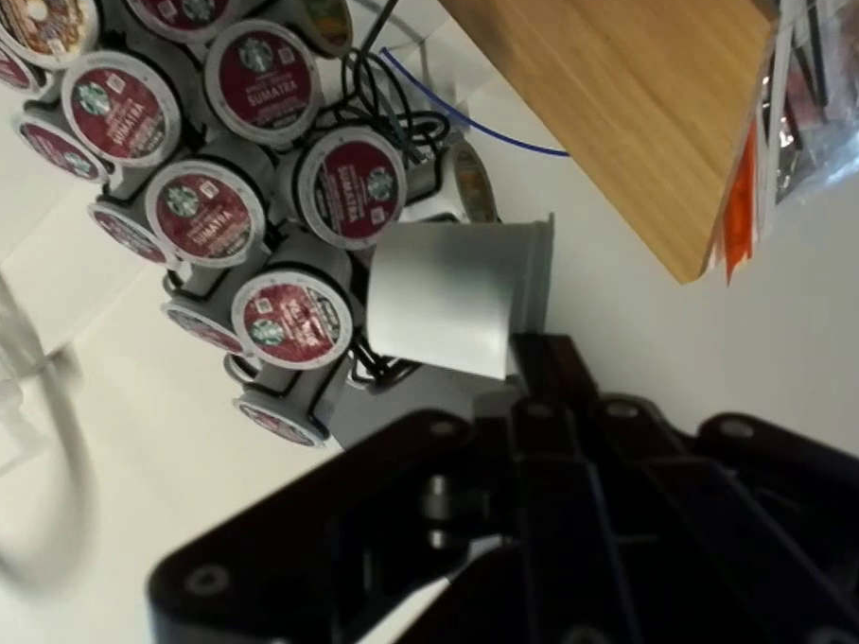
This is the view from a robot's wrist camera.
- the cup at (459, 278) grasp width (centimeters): 4.6
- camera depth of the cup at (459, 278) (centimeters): 17.3
